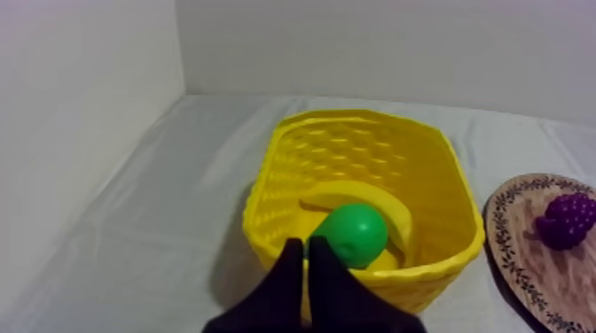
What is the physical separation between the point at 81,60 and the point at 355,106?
481 millimetres

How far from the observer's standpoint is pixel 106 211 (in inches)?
16.93

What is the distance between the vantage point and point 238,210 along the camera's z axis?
422 mm

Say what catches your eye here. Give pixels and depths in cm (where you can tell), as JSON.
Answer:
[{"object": "yellow basket", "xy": [443, 177], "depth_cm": 32.5}, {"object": "green toy fruit", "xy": [354, 232], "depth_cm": 30.1}, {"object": "banana", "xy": [376, 197]}]

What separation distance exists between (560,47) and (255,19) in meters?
0.626

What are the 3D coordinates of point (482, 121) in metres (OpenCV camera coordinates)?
(0.347, -0.090, 0.575)

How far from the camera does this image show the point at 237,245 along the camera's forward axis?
37.5cm

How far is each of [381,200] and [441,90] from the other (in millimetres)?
375

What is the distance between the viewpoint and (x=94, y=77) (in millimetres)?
428

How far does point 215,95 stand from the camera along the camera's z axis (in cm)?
71.7

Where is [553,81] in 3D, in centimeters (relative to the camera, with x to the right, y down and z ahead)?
(53.6, -18.6, 55.2)

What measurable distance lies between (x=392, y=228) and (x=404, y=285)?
5.46 inches

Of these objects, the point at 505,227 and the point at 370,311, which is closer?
the point at 370,311

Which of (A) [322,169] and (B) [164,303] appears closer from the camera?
(B) [164,303]

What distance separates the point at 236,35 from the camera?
64.2 cm

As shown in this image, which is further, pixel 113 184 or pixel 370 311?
pixel 113 184

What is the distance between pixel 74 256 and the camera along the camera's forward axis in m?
0.362

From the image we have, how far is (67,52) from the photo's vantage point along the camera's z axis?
36.5 centimetres
